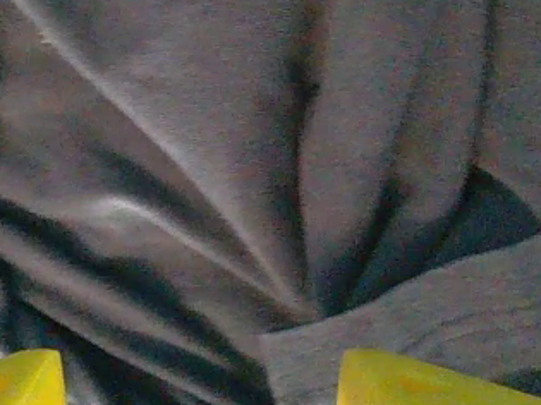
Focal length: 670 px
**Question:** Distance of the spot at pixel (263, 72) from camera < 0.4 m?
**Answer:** Yes

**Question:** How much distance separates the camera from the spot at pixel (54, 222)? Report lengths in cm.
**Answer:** 22.9

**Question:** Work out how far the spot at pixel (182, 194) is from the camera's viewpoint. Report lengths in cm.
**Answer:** 21.3

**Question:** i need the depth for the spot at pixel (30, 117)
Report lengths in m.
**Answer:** 0.228

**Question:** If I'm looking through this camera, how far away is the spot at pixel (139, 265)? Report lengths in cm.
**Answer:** 22.6

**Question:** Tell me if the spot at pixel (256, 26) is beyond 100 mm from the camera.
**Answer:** Yes

